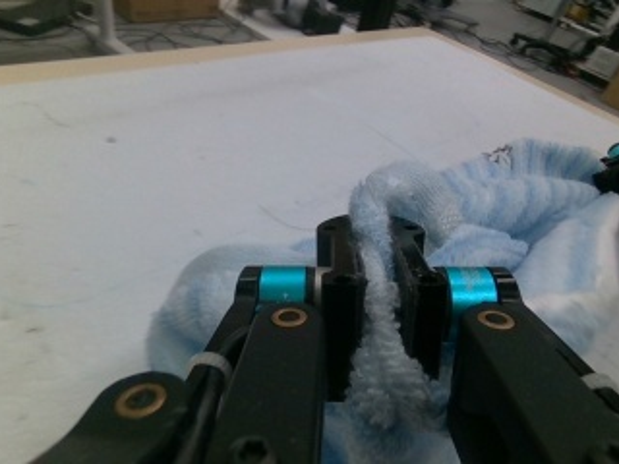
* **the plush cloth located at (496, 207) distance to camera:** 229 mm
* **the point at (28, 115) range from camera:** 279 mm
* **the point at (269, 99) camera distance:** 361 mm
